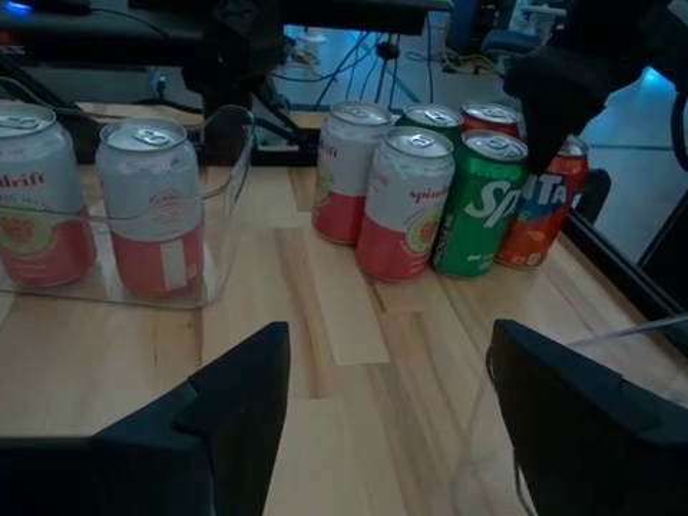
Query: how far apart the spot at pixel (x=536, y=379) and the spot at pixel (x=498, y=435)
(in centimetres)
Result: 25.1
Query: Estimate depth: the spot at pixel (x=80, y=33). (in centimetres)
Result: 74.0
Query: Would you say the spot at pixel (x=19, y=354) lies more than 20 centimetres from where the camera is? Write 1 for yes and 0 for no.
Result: 1
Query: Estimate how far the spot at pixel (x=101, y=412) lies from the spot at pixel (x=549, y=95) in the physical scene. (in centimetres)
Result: 35.1
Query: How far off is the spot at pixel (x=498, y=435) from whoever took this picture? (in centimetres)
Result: 30.5
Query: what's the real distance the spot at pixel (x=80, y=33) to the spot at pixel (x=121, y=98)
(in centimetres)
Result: 12.7
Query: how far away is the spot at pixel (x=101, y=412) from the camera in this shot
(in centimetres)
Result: 28.2
